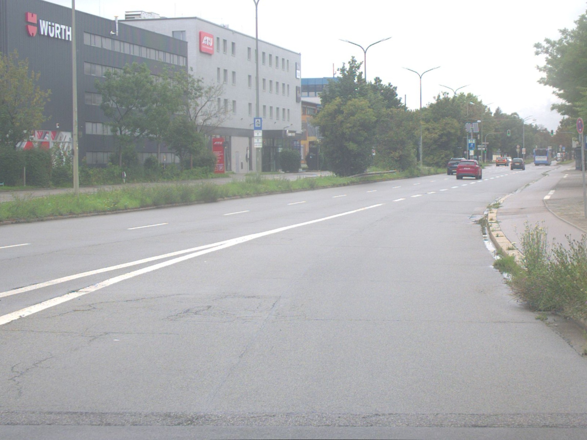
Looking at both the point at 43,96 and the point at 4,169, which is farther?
the point at 43,96

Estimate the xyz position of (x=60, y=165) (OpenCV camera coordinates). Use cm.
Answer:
(-1421, -331, 7678)

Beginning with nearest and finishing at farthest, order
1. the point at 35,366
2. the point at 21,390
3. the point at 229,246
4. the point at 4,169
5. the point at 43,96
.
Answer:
1. the point at 21,390
2. the point at 35,366
3. the point at 229,246
4. the point at 4,169
5. the point at 43,96

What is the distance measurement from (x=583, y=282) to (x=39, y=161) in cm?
6485

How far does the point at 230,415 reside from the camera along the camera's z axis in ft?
26.4

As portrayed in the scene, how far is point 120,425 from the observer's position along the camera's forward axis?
25.5ft

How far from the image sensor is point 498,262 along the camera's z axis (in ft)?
70.7

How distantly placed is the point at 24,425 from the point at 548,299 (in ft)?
27.2

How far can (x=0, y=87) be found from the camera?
74.6 metres

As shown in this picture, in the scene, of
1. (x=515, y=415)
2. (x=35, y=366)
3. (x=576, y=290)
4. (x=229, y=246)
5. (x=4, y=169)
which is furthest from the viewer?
(x=4, y=169)

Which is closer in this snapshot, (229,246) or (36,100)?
(229,246)

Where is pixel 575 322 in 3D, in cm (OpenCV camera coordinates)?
(306, 110, 1363)

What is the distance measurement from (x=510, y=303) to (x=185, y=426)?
26.8 feet

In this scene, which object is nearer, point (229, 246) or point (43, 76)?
point (229, 246)

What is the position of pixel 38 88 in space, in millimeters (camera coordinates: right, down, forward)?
(-15442, -7918, 76275)

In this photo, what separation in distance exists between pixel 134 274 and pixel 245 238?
29.1 feet

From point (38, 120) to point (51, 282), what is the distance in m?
59.1

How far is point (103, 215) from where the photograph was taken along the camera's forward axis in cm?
3659

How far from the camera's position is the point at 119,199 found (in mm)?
40332

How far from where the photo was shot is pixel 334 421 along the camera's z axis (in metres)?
7.94

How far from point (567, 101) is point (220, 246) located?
188ft

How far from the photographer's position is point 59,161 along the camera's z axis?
76.8 m

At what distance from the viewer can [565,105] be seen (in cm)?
7802
